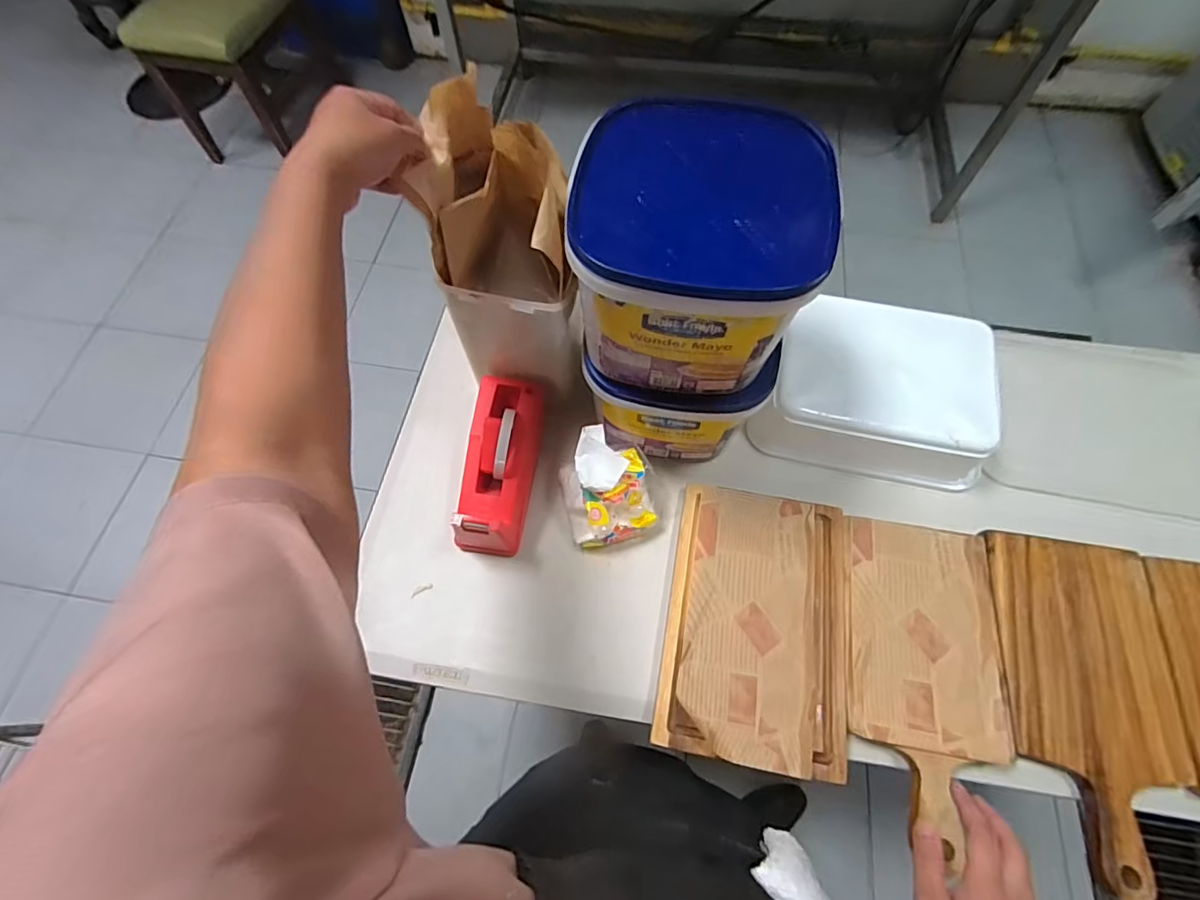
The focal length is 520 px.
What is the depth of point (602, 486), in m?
0.576
